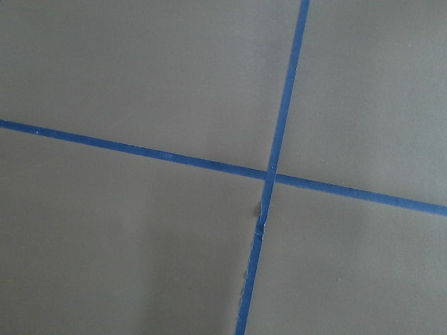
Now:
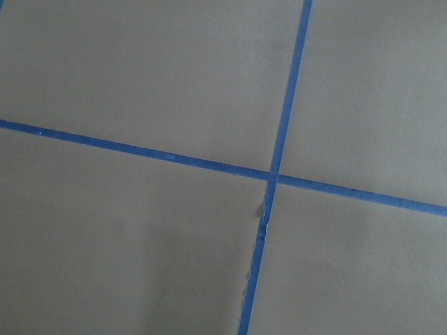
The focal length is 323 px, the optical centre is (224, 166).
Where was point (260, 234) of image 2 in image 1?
[257, 233]
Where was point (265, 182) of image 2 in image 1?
[263, 181]
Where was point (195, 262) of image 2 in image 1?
[192, 262]
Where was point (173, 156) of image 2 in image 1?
[171, 156]
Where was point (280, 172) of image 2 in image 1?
[277, 172]
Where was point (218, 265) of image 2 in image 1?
[216, 264]
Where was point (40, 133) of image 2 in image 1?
[37, 132]
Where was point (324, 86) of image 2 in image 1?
[321, 85]
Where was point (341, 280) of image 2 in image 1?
[338, 279]
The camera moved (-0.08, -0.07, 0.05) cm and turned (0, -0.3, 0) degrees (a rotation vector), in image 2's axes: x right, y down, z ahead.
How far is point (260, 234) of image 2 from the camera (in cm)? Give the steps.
In image 1: (257, 233)
Lens distortion: small
With the camera's turn undone = (257, 233) rotated by (0, 0.3, 0) degrees = (259, 233)
Disparity in x = 259 - 260 = -1 px, too small to triangulate
Depth: about 35.7 cm
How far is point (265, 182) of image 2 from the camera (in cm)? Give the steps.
In image 1: (263, 181)
Lens distortion: small
With the camera's turn undone = (263, 181) rotated by (0, 0.3, 0) degrees = (265, 181)
Disparity in y = 181 - 182 = -1 px, too small to triangulate
Depth: about 36.5 cm
